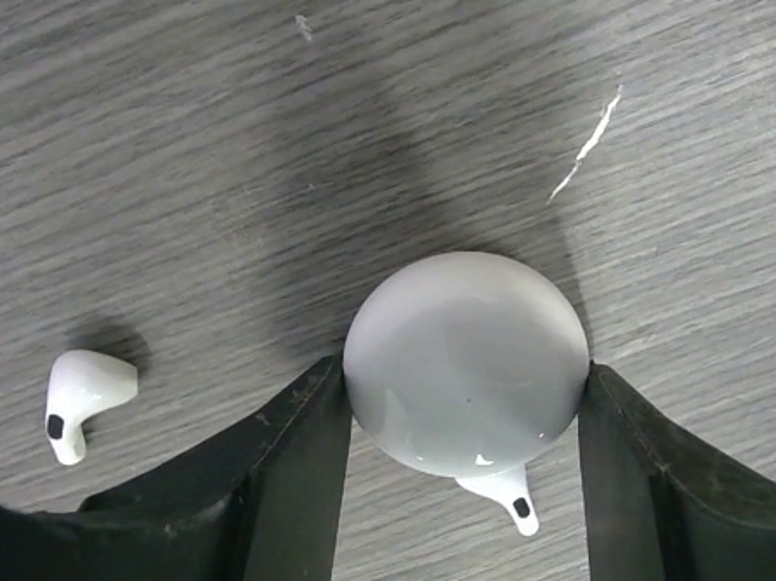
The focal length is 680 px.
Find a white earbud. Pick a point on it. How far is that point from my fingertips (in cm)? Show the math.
Where the fingertips would meet: at (458, 373), depth ≈ 14.9 cm
White earbud: at (89, 384), depth ≈ 13.3 cm
Ahead = object depth - fingertip depth = 13.3 - 14.9 = -1.6 cm
Right of the fingertips ≈ -7.3 cm
Down from the fingertips ≈ 0.0 cm
Total distance = √(ahead² + right² + down²) = √((-1.6)² + (-7.3)² + 0.0²) = 7.5 cm
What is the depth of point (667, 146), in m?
0.132
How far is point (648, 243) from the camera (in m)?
0.142
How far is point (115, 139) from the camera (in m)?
0.122
